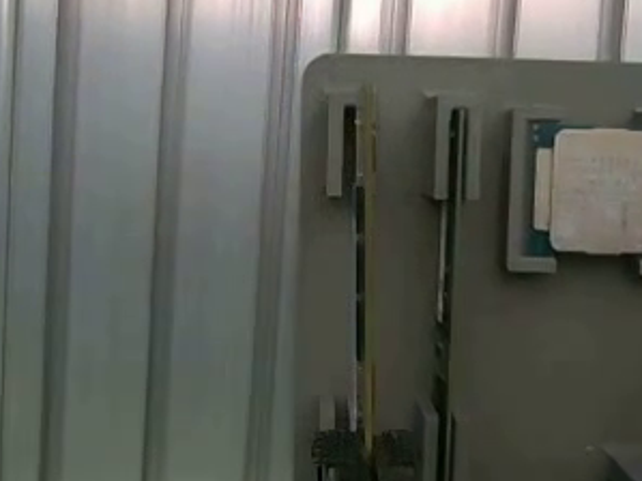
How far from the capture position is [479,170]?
0.305 metres

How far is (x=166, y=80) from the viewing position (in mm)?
309

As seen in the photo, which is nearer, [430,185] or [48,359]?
[430,185]

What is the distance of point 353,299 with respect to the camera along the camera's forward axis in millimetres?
309

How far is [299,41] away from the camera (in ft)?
1.004

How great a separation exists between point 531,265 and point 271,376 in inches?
4.10

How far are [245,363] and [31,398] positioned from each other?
83mm

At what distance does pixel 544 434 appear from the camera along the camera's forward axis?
31.8 centimetres

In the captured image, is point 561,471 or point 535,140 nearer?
point 535,140

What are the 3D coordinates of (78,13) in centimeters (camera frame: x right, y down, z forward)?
(-8.9, -8.3, 30.5)

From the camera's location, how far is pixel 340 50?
0.306 meters

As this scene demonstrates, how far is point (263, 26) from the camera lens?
306 mm

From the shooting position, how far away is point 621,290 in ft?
1.022

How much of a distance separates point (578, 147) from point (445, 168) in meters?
0.048

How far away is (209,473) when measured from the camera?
32.5cm

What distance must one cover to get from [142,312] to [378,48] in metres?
0.131

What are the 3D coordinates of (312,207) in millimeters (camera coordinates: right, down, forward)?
(-3, -12, 308)

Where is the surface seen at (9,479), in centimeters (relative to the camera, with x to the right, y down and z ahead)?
(-11.9, 9.2, 32.5)

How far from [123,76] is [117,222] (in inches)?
2.12

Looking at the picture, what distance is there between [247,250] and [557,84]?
127mm

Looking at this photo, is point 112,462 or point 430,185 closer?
point 430,185
